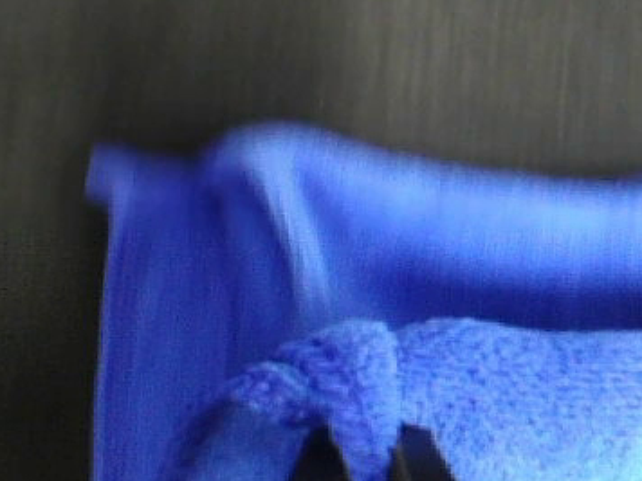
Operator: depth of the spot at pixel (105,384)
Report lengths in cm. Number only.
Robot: 16.0
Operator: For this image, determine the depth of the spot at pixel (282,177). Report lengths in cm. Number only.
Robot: 16.4
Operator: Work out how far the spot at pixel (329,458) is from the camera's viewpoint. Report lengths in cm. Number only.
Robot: 10.5
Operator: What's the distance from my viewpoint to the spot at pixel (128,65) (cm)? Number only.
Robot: 16.6
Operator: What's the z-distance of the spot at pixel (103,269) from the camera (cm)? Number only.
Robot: 16.6
